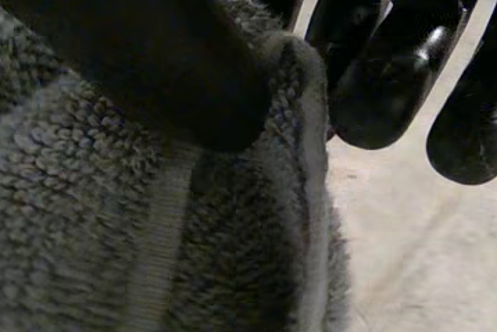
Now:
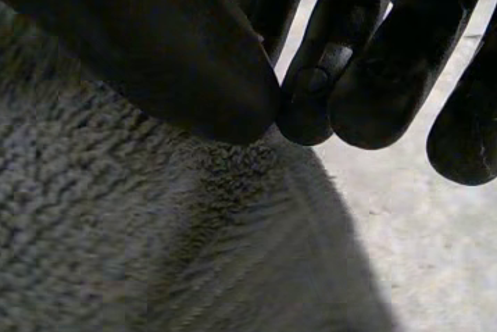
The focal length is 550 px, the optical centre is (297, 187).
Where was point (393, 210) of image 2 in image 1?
out of view
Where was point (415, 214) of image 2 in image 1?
out of view
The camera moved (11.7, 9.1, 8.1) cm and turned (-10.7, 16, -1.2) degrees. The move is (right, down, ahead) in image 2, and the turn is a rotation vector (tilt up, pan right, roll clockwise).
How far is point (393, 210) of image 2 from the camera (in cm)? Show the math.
Same point in image 1: out of view, so can't triangulate
Depth by eye ≈ 65.0 cm
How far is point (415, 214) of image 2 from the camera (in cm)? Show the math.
Same point in image 1: out of view, so can't triangulate
Depth by eye ≈ 65.3 cm
